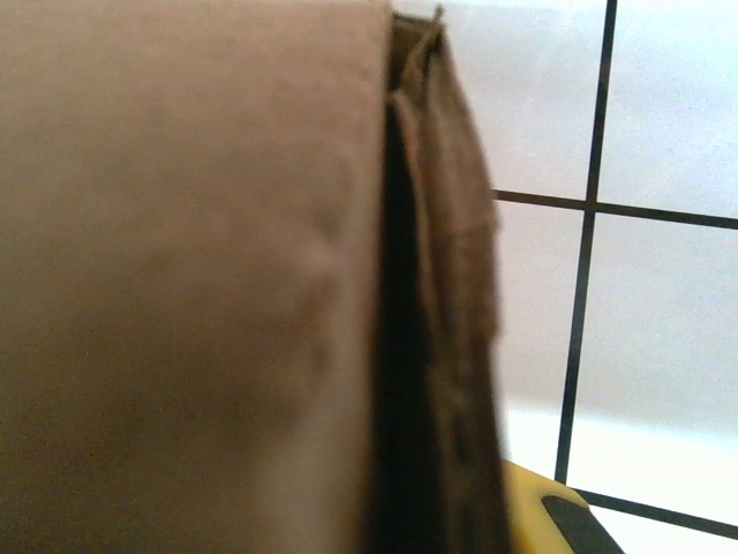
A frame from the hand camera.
1. Who's farther from the camera here, the point at 605,328 or the point at 532,66?
point at 532,66
2. How far into the scene is the point at 617,456, counting from the camera in centimetres?
14.8
3. From this vantage point, how far off is the point at 619,417 in centimetres?
15.0
4. Quick one: depth of the point at 609,67 in centimetres?
17.8
5. Guess how far the point at 534,171 is from the lens. Give it in centimetres.
17.3
6. At what distance from the camera does the point at 668,68 appear in centimetres?
17.4
